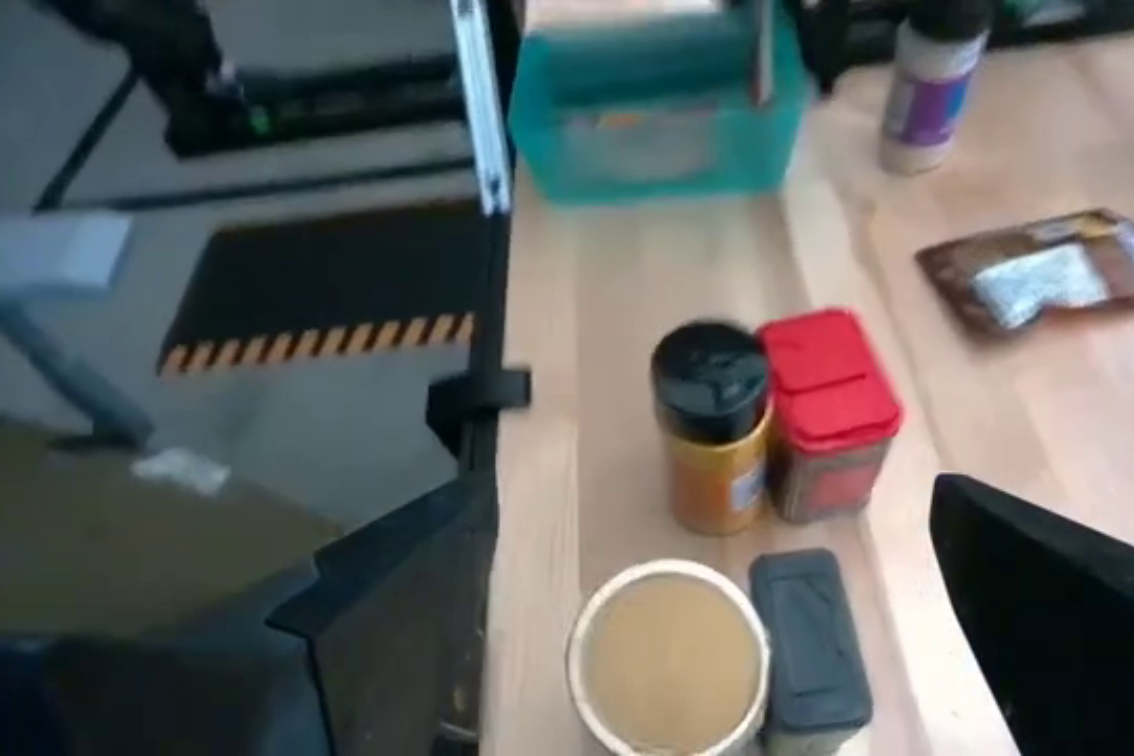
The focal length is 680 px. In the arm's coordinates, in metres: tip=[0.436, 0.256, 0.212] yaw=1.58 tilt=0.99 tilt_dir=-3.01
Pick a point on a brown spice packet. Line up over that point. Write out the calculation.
Brown spice packet: pixel (1078, 261)
Spot straight below the gripper: (755, 656)
Offset right in the image ≈ 0.193 m
Offset up in the image ≈ 0.227 m
Image right, in the arm's axes = (cos(yaw), sin(yaw)) = (cos(1.58), sin(1.58)) = (-0.009, 1.000)
Image up, in the arm's axes = (-sin(yaw), cos(yaw)) = (-1.000, -0.009)
Move = offset right × image right + offset up × image up = 0.193 × (-0.009, 1.000) + 0.227 × (-1.000, -0.009) = (-0.229, 0.191) m
Target = tip + move = (0.436, 0.256) + (-0.229, 0.191) = (0.207, 0.447) m
Distance to move = √((-0.229)² + 0.191²) = 0.298 m
Lined up before moving (within 0.02 m)? 0.298 ≥ 0.02, so no
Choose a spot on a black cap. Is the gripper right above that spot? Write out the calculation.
Black cap: pixel (710, 364)
Spot straight below the gripper: (755, 656)
Offset right in the image ≈ -0.008 m
Offset up in the image ≈ 0.101 m
Image right, in the arm's axes = (cos(yaw), sin(yaw)) = (cos(1.58), sin(1.58)) = (-0.009, 1.000)
Image up, in the arm's axes = (-sin(yaw), cos(yaw)) = (-1.000, -0.009)
Move = offset right × image right + offset up × image up = -0.008 × (-0.009, 1.000) + 0.101 × (-1.000, -0.009) = (-0.101, -0.009) m
Target = tip + move = (0.436, 0.256) + (-0.101, -0.009) = (0.335, 0.247) m
Distance to move = √((-0.101)² + (-0.009)²) = 0.101 m
Lined up (within 0.02 m)? 0.101 ≥ 0.02, so no
